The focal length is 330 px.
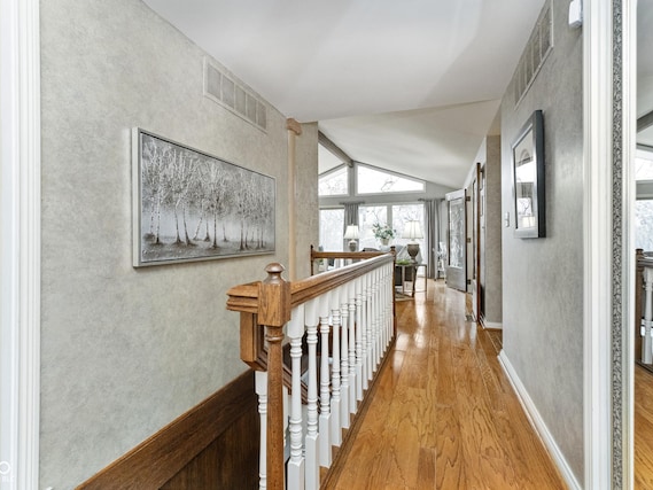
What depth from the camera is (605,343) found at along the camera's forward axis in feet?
3.59

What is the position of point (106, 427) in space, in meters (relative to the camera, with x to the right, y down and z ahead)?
(-0.98, 0.81, 1.50)

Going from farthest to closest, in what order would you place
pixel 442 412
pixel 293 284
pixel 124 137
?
pixel 442 412 > pixel 124 137 > pixel 293 284

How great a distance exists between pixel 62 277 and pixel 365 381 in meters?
1.62

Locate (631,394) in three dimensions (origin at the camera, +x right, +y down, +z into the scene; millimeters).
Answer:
(902, 441, 956)

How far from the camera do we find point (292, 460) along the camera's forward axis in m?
1.17

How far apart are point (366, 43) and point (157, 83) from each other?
1.19 metres

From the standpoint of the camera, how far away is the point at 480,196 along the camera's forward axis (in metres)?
4.20

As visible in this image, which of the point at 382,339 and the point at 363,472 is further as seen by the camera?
the point at 382,339

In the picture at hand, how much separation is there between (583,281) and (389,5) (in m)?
1.53

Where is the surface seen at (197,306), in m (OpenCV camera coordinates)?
(-0.80, 0.38, 2.08)

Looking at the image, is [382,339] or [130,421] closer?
[130,421]

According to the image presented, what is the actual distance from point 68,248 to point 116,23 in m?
1.05

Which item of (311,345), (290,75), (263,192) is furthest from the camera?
(263,192)

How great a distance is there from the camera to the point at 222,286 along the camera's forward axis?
7.58 ft

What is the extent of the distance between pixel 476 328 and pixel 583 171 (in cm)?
298

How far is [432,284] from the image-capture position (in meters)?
7.67

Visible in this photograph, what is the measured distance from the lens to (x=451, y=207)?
686 centimetres

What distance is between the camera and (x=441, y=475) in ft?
4.66

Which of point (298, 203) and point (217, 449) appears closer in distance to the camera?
point (217, 449)

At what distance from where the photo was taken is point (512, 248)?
2.34 m

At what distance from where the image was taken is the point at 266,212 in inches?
112

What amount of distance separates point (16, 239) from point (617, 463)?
82.9 inches
